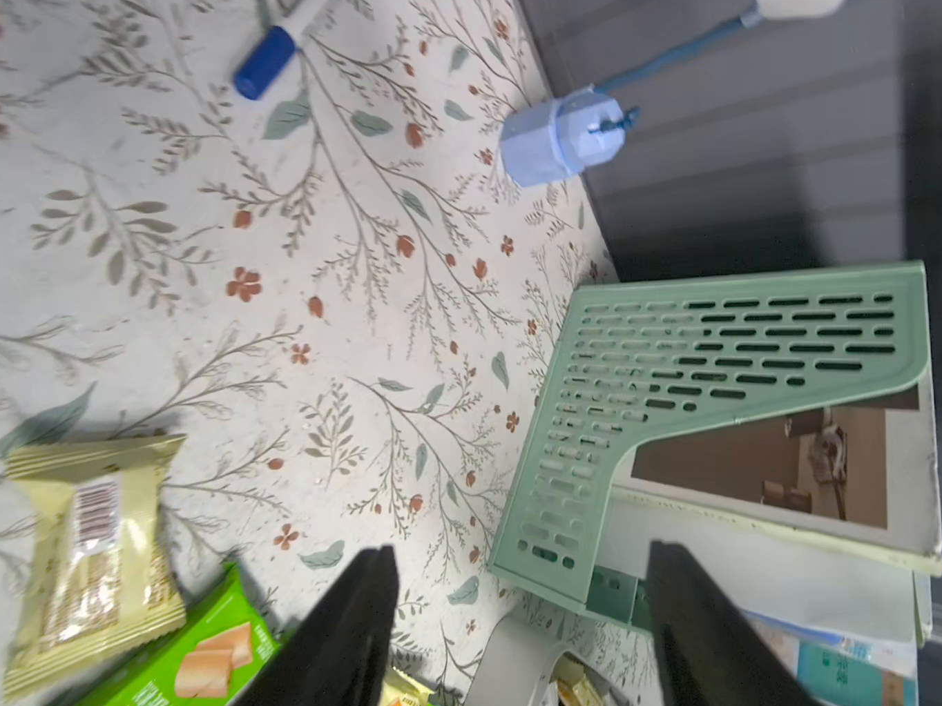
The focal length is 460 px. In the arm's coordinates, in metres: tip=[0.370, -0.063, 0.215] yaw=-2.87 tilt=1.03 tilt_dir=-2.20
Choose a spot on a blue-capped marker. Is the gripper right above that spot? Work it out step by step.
Blue-capped marker: pixel (306, 7)
Going straight down, the gripper lands at: (177, 449)
Error right in the picture: about 0.042 m
Error up in the picture: about 0.217 m
Picture right, in the arm's axes = (cos(yaw), sin(yaw)) = (cos(-2.87), sin(-2.87)) = (-0.963, -0.268)
Picture up, in the arm's axes = (-sin(yaw), cos(yaw)) = (0.268, -0.963)
Move = error right * picture right + error up * picture up = 0.042 * (-0.963, -0.268) + 0.217 * (0.268, -0.963) = (0.018, -0.220) m
Target = tip + move = (0.370, -0.063) + (0.018, -0.220) = (0.388, -0.283) m
Distance to move = sqrt(0.018^2 + (-0.220)^2) = 0.221 m
Lined up (within 0.02 m)? 0.221 >= 0.02, so no
